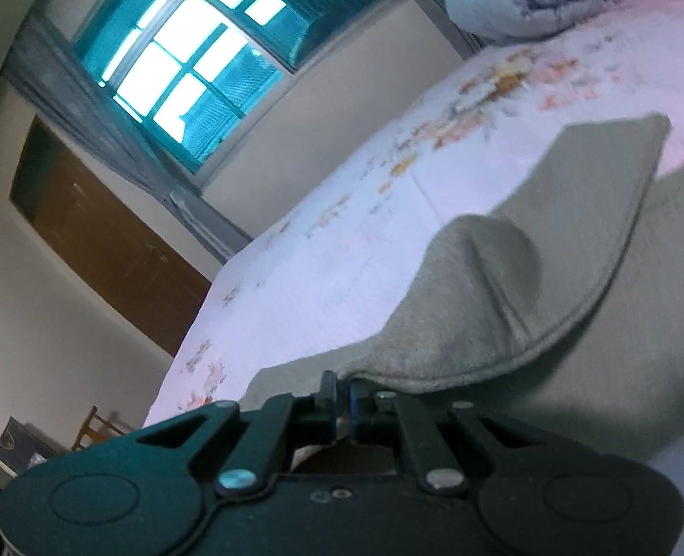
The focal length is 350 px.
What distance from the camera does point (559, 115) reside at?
1.191 ft

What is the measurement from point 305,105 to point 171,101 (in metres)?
0.809

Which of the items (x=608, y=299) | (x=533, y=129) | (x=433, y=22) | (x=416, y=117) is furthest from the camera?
(x=433, y=22)

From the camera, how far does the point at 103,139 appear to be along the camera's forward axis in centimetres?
149.8

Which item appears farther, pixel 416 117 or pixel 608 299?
pixel 416 117

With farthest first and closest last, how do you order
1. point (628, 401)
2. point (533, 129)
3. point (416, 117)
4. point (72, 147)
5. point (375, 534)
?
point (72, 147) → point (416, 117) → point (533, 129) → point (628, 401) → point (375, 534)

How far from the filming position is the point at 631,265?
0.560ft

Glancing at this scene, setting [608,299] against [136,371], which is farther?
[136,371]

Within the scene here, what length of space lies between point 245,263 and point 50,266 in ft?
6.299

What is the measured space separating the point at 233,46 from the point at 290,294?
1608 millimetres

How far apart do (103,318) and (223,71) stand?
1.841m

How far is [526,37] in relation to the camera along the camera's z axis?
2.158 ft

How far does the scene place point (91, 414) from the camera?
5.400 ft

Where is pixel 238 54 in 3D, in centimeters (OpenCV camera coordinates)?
(-54.4, -119.1, 153.9)

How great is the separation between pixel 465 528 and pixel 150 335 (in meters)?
2.723

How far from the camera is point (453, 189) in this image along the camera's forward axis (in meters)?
0.448

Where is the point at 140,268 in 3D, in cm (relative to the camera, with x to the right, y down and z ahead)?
(-132.1, -7.5, 204.7)

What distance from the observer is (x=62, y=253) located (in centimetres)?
198.4

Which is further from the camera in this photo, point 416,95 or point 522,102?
point 416,95

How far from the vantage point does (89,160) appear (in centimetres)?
166.8

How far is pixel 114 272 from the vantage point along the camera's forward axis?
81.08 inches

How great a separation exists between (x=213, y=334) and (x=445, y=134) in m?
0.734

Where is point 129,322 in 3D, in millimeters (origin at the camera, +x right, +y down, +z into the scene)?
(-1578, 311, 2265)
